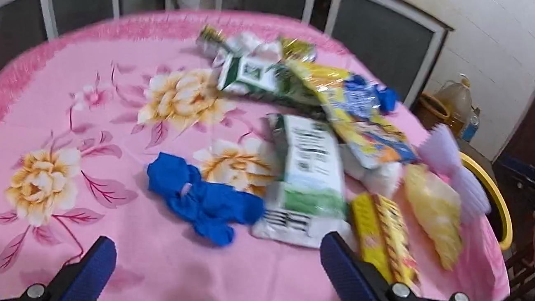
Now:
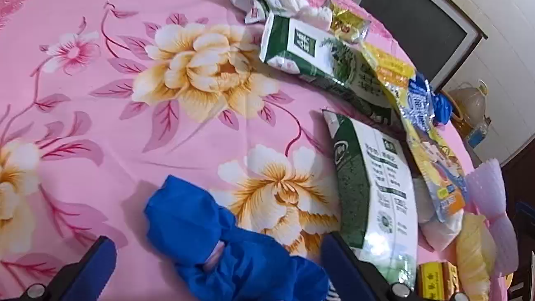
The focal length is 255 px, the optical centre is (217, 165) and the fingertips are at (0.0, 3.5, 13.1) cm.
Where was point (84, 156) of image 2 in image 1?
[109, 154]
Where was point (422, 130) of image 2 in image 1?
[360, 116]
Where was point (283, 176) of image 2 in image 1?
[236, 154]
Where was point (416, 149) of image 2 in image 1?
[339, 124]
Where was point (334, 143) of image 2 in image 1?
[272, 132]
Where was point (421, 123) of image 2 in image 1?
[361, 112]
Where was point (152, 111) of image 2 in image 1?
[151, 128]
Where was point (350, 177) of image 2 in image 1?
[282, 149]
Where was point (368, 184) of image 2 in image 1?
[288, 146]
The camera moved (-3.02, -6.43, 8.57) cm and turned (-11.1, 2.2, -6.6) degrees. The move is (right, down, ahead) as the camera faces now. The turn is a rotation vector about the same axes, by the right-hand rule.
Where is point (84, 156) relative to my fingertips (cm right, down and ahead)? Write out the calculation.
Same point in image 1: (109, 154)
Lens distortion: significant, but it mostly cancels in the depth
Without the rotation = (109, 154) rotated by (11.1, -2.2, 6.6) degrees = (98, 89)
Disparity in y = 89 - 156 = -67 px
Pixels from centre = 89 - 165 = -76 px
Depth = (focal length * move down - pixels from centre * move ahead) / disparity = (255 * (-6.43) - (-76) * 8.57) / (-67) = (-1639.65 - (-651.32)) / (-67) = -988.33 / (-67) = 14.8 cm
Right of the camera ~ -8.6 cm
Down from the camera ~ -0.6 cm
Offset = (right, down, depth) - fingertips = (-8.6, -0.6, 14.8) - (0.0, 3.5, 13.1) = (-8.6, -4.1, 1.7) cm
Would the fingertips close on that exact spot? no
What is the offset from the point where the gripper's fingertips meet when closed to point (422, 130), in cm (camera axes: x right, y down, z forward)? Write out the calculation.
Same point in image 1: (360, 116)
Lens distortion: too large to triangulate
Estimated depth ~ 21.2 cm
Right of the camera ~ 22.5 cm
Down from the camera ~ -3.9 cm
Offset = (right, down, depth) - fingertips = (22.5, -3.9, 21.2) - (0.0, 3.5, 13.1) = (22.5, -7.4, 8.1) cm
Would the fingertips close on that exact spot? no
